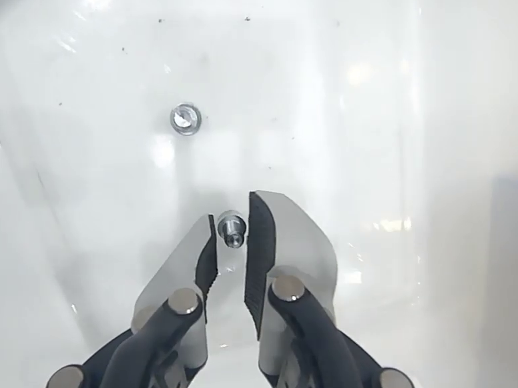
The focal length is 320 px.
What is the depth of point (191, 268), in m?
0.098
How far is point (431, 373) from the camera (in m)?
0.192
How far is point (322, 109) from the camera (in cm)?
14.2
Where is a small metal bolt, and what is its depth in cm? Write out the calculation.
Location: (231, 235)
Edges: (231, 211), (231, 248)
Size in pixels = 248 - 211 = 37 px
Actual size: about 1.4 cm
Depth = focal length * actual size / size in pixels = 320 * 1.4 / 37 = 12.1 cm
